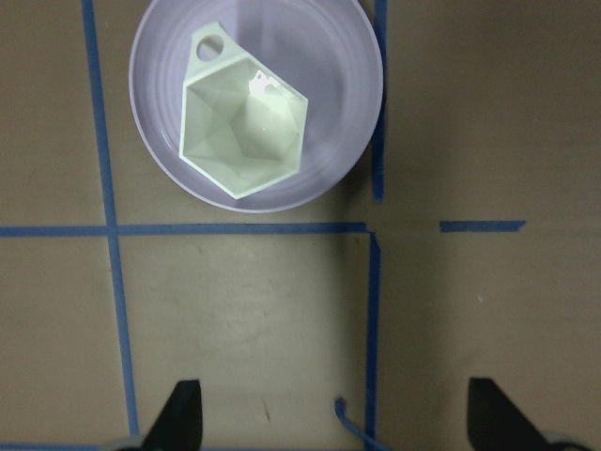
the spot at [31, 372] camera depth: 433 mm
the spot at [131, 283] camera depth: 407 mm
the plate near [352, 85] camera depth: 352 mm
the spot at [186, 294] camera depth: 408 mm
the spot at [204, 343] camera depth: 418 mm
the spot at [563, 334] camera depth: 401 mm
